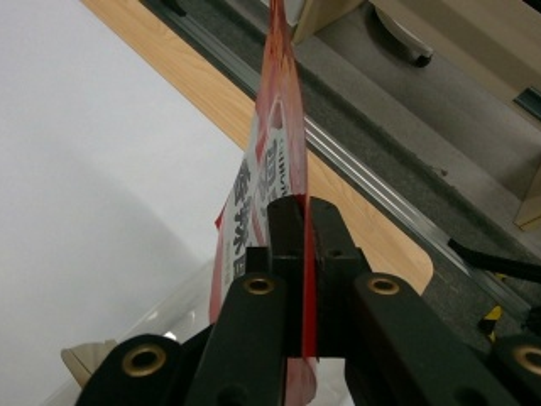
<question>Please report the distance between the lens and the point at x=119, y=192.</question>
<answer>37.7 cm</answer>
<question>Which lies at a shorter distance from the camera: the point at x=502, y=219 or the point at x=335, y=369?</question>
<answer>The point at x=335, y=369</answer>
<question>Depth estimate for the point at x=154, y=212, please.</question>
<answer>37.7 cm</answer>
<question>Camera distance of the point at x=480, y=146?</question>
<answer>154.3 cm</answer>
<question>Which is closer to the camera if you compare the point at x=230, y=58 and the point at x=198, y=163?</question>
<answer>The point at x=198, y=163</answer>
